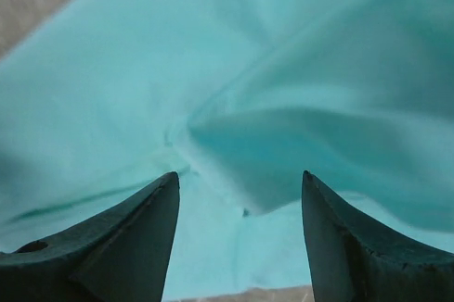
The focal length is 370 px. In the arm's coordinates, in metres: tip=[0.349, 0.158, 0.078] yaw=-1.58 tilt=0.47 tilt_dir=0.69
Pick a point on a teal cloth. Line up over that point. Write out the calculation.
Teal cloth: pixel (253, 51)
Spot straight below the gripper: (279, 115)
Error right in the picture: about -0.014 m
Error up in the picture: about 0.035 m
Picture right, in the arm's axes = (cos(yaw), sin(yaw)) = (cos(-1.58), sin(-1.58)) = (-0.009, -1.000)
Picture up, in the arm's axes = (-sin(yaw), cos(yaw)) = (1.000, -0.009)
Move = error right * picture right + error up * picture up = -0.014 * (-0.009, -1.000) + 0.035 * (1.000, -0.009) = (0.035, 0.014) m
New position = tip + move = (0.349, 0.158) + (0.035, 0.014) = (0.384, 0.172) m
Distance to move = sqrt(0.035^2 + 0.014^2) = 0.038 m
Lined up before moving (within 0.02 m)? 0.038 >= 0.02, so no
